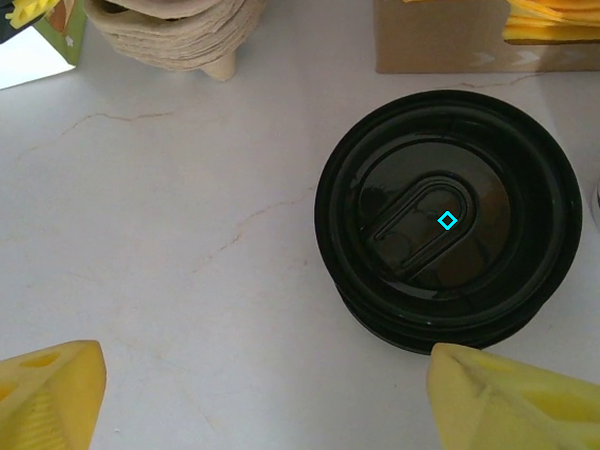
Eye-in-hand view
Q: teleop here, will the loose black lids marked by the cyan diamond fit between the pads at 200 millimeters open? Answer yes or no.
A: yes
